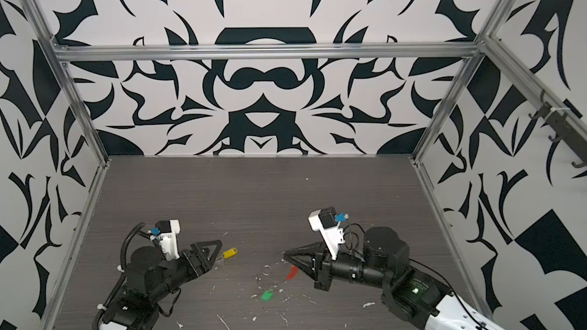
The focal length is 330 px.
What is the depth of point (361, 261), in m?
0.60
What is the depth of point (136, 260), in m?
0.61
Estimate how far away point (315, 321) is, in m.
0.86
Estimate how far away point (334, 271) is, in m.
0.62
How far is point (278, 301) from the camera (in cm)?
89.0
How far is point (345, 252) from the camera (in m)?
0.63
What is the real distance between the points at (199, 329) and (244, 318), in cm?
11.9
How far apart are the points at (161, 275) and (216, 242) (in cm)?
15.9
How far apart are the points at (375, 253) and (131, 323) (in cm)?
43.5
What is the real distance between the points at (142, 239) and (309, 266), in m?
0.36
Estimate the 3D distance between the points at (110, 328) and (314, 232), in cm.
39.4
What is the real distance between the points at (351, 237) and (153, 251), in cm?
37.1
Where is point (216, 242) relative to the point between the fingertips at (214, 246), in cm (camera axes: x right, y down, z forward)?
1.0, -1.5, -3.6
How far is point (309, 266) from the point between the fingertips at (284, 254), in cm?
5.5
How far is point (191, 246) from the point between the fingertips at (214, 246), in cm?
8.9
